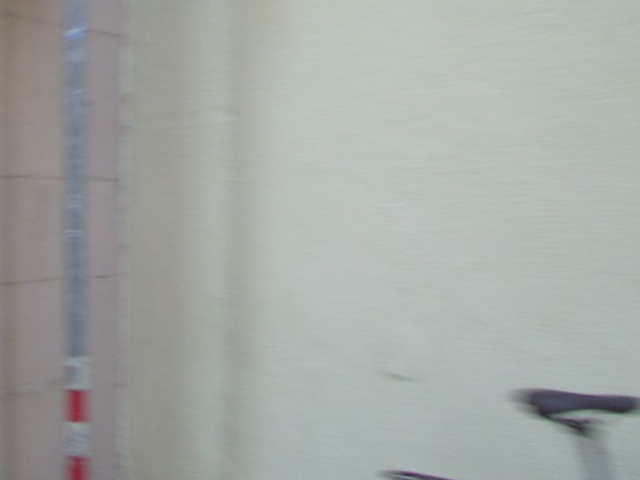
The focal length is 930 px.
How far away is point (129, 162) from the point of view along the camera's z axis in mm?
3368

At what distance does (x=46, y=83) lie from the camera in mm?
3055

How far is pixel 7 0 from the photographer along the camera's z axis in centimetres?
290

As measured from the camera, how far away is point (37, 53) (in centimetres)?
302

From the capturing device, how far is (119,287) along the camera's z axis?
338 centimetres

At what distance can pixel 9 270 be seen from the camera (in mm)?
2949

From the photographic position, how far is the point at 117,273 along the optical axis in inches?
132

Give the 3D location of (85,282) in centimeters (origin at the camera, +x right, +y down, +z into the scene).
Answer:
(-85, 15, 325)

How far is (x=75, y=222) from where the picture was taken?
320 centimetres

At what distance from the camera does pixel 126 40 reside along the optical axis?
3.32 m

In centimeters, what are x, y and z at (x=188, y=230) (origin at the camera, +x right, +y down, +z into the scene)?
(-48, -3, 327)

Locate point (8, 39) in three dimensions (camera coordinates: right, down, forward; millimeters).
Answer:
(-1031, -638, 2912)
